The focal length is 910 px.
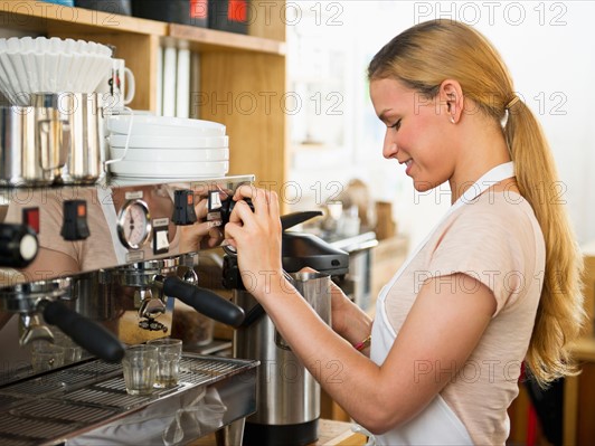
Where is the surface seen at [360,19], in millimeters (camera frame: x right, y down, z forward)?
(346, -1113, 4952)

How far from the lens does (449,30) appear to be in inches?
50.3

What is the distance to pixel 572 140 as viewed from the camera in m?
4.70

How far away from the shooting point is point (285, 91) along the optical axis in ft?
6.90

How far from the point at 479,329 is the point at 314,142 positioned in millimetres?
3296

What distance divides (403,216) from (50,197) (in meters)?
4.17

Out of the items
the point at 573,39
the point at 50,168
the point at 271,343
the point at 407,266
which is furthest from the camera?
the point at 573,39

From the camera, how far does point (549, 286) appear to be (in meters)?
1.34

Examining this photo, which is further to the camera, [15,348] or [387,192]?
[387,192]

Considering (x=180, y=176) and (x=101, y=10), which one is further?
(x=101, y=10)

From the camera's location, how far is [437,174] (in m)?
1.30

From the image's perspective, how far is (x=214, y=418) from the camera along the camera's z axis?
1324 millimetres

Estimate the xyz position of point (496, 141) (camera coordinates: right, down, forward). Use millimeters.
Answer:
(288, -118, 1312)

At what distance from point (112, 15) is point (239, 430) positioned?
757mm

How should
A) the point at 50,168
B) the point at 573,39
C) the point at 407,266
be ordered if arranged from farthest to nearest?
the point at 573,39
the point at 407,266
the point at 50,168

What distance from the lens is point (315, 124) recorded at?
4.64m

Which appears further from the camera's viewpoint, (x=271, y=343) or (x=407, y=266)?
(x=271, y=343)

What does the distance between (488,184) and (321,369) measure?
351 millimetres

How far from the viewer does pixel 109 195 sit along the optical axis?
111 cm

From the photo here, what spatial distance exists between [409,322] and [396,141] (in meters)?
0.27

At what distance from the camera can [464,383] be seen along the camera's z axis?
50.2 inches

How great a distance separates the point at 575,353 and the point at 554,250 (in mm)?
1955

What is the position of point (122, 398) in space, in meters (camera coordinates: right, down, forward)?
(-0.24, 0.24, 1.24)
